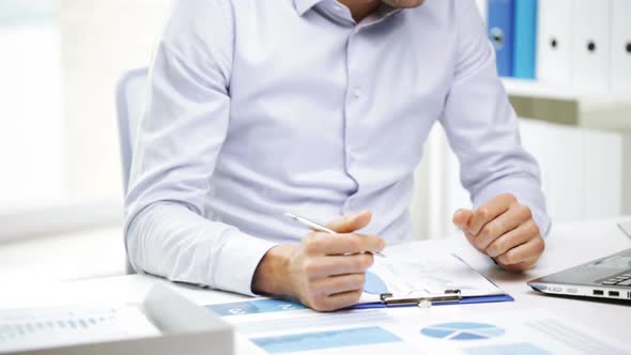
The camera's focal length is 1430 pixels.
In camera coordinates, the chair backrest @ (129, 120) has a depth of 232 cm.
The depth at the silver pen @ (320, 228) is 186 cm.
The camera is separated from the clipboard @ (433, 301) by 186 cm.
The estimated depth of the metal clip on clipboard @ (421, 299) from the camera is 185 cm.
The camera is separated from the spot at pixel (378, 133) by 234 cm.
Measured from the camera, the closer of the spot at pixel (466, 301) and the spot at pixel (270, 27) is the spot at pixel (466, 301).
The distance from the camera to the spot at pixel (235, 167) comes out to 228 cm.
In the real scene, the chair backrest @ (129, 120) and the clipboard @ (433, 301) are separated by 70 cm, point to point.
